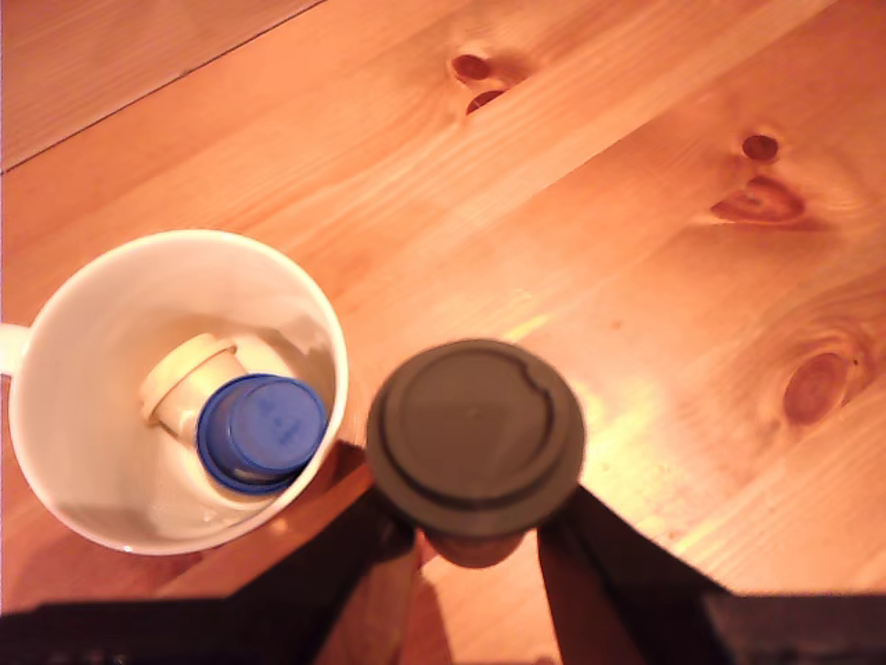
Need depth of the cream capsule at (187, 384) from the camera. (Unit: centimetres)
I'd estimate 19 cm.
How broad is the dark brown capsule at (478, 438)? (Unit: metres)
Approximately 0.03 m.
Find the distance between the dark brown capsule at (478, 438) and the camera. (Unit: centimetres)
9 cm from the camera.
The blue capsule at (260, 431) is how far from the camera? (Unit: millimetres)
I'd estimate 154 mm.
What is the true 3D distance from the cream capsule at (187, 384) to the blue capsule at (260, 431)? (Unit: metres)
0.05 m
